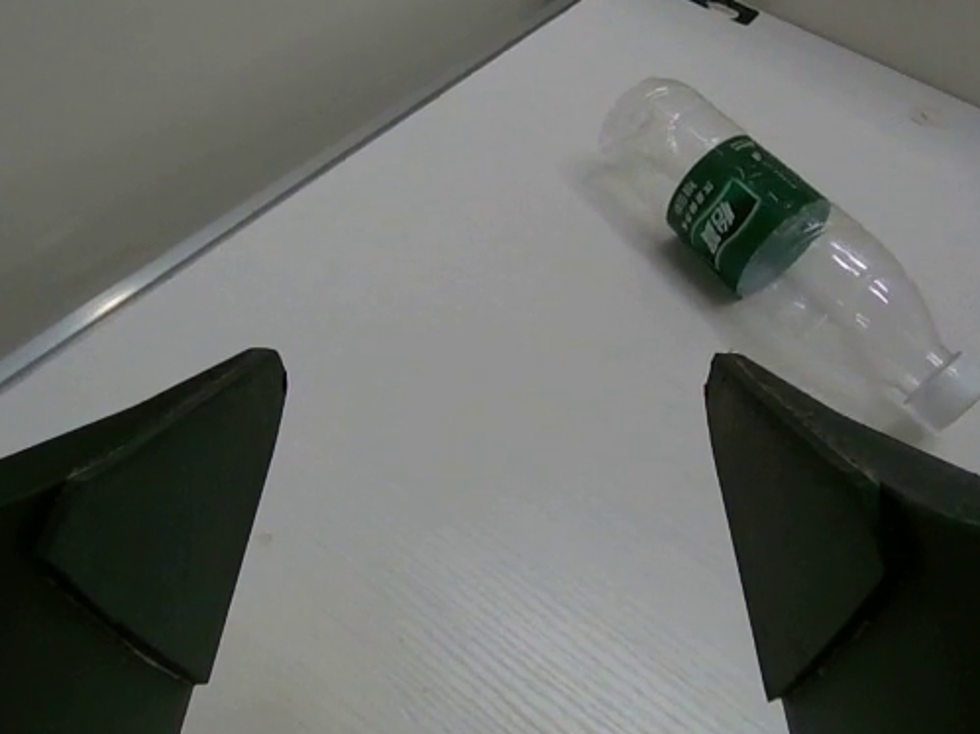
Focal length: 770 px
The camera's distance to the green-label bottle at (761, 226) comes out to 352 mm.
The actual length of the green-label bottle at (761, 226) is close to 243 mm.
